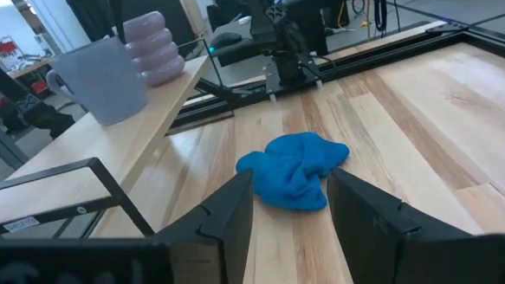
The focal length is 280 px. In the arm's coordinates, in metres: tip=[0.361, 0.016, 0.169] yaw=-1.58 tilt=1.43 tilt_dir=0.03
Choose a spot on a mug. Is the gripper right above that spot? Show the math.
Mug: pixel (95, 68)
Where the gripper would land: below the picture
Gap right in the picture ≈ -0.214 m
Gap up in the picture ≈ 0.244 m
Picture right, in the arm's axes = (cos(yaw), sin(yaw)) = (cos(-1.58), sin(-1.58)) = (-0.009, -1.000)
Picture up, in the arm's axes = (-sin(yaw), cos(yaw)) = (1.000, -0.009)
Move = gap right × picture right + gap up × picture up = -0.214 × (-0.009, -1.000) + 0.244 × (1.000, -0.009) = (0.246, 0.212) m
Goal = tip + move = (0.361, 0.016) + (0.246, 0.212) = (0.607, 0.228) m
Length of the move = √(0.246² + 0.212²) = 0.325 m
Lined up (within 0.02 m)? 0.325 ≥ 0.02, so no
